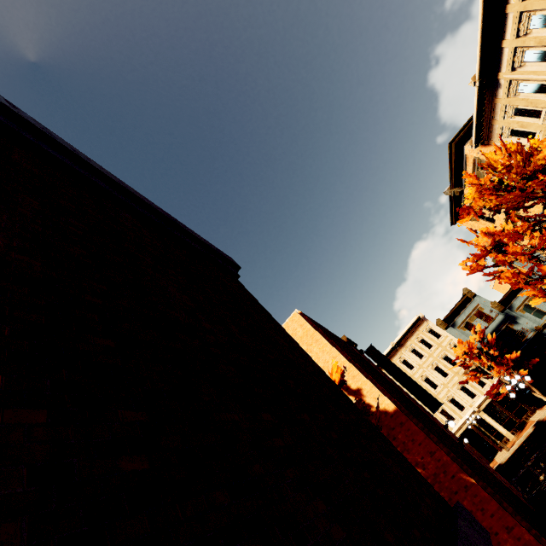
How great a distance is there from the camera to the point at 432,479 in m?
9.02

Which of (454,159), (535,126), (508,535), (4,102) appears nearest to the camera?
(4,102)

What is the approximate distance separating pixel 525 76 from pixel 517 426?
98.7 ft

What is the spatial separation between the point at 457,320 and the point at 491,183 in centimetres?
2535

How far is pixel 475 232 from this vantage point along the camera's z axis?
2119 cm

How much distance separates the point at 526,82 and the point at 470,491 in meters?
20.1

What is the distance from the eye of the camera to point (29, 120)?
403 centimetres

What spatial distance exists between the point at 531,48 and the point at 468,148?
6.90 metres

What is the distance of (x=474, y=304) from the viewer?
1267 inches

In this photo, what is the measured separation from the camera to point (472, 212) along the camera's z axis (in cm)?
1338

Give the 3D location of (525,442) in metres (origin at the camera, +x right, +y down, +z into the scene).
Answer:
(20.80, 13.93, 22.45)

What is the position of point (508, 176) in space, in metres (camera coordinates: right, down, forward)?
(11.86, -4.89, 13.78)

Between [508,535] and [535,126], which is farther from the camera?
[535,126]

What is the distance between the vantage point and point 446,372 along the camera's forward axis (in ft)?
103

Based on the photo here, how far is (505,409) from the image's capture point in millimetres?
27531

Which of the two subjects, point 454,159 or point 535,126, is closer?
point 535,126

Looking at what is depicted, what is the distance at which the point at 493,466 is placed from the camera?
82.0ft

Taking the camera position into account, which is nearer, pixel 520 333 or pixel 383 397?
pixel 383 397

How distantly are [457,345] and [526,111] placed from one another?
22.3 meters

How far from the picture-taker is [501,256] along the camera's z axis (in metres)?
20.1

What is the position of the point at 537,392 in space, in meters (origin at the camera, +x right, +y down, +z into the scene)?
(24.60, 11.09, 25.44)

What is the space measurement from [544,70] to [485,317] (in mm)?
23980

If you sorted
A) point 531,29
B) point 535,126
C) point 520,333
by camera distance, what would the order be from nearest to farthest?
point 531,29 → point 535,126 → point 520,333
